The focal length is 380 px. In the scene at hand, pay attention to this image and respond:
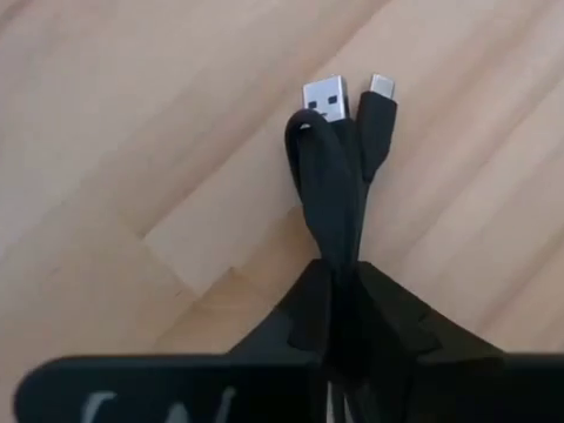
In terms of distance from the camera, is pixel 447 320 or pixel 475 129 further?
pixel 475 129

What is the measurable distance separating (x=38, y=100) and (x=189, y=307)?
0.214 feet

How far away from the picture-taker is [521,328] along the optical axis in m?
0.11

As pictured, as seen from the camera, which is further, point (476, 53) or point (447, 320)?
point (476, 53)

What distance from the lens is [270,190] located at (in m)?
0.10

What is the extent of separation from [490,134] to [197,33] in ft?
0.28

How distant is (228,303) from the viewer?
10.2 cm

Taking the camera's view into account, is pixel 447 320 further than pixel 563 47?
No

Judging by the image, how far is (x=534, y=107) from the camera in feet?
0.35

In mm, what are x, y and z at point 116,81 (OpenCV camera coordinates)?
(-42, -34, 101)

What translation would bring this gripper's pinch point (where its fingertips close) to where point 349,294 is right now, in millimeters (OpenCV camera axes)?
(-1, 1, -14)

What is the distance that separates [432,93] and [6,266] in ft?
0.40

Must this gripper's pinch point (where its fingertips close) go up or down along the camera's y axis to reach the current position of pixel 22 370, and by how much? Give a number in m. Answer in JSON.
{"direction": "down", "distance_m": 0.020}

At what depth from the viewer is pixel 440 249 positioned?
105 mm

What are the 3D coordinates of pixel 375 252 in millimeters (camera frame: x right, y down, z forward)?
(26, 11, 104)

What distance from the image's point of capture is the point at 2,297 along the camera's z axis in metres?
0.10

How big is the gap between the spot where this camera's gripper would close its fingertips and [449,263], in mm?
30

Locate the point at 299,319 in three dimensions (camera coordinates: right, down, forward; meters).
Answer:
(0.003, 0.020, 0.070)

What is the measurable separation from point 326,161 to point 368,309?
3.7cm

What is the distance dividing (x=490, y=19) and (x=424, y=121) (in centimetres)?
3.7

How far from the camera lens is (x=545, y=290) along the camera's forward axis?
4.17 inches

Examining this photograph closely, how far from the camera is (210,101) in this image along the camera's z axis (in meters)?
0.10

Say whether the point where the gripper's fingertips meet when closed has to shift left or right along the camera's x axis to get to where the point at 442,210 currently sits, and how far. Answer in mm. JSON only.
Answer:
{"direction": "right", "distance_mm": 28}

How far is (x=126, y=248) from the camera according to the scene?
0.10 meters

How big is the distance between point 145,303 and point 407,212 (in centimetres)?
7.4
